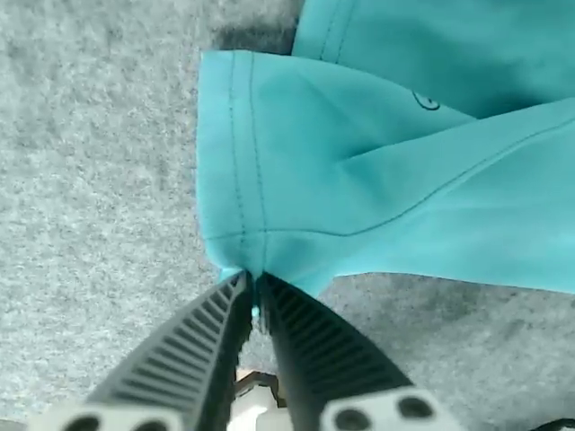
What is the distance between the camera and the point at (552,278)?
19.7 cm

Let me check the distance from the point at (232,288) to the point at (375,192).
6.7 cm

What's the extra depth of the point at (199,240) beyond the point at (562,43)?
3.8 cm

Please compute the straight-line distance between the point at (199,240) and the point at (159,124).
5.6 cm

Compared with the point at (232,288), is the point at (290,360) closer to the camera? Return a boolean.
true

